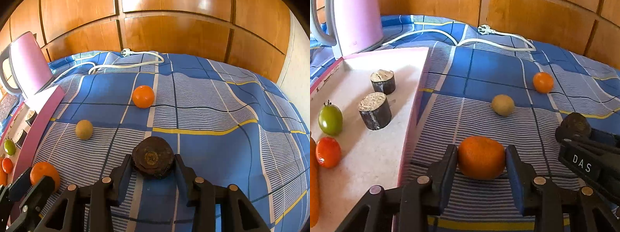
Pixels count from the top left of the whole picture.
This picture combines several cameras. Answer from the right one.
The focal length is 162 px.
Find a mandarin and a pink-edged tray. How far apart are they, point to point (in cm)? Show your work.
Mandarin: pixel (481, 157), depth: about 11.1 cm
Pink-edged tray: pixel (382, 160), depth: about 12.3 cm
Offset across the image: about 9.2 cm
Depth offset = 12.3 - 11.1 = 1.2 cm
Distance = sqrt(offset across the image^2 + depth offset^2) = sqrt(9.2^2 + 1.2^2) = 9.3 cm
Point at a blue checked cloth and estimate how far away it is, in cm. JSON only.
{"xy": [574, 92], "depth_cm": 27.3}
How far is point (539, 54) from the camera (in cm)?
37.4
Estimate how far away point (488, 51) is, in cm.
31.3
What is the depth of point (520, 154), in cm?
15.7
